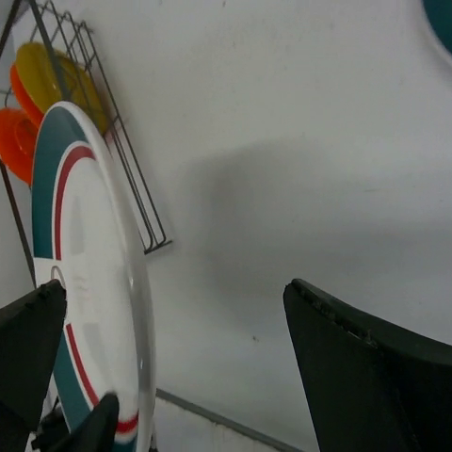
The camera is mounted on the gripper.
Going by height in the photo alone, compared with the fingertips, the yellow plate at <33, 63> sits higher.
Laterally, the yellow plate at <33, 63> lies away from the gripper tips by 0.169 metres to the left.
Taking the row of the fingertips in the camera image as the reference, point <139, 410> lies below it.
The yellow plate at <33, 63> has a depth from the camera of 0.445 metres.
